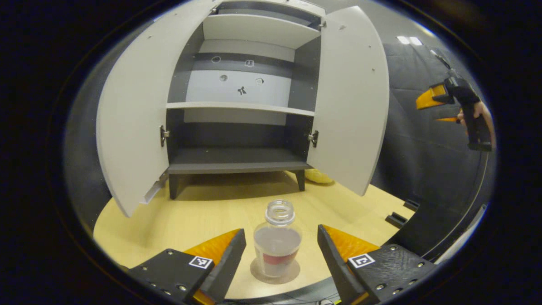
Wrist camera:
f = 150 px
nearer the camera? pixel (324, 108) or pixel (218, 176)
pixel (324, 108)
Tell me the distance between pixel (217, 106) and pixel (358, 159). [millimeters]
390 mm
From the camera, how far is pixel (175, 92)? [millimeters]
370 mm
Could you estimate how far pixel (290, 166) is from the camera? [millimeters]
474 mm
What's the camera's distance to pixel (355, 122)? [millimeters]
314 mm
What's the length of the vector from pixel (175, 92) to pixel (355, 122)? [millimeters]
556 mm
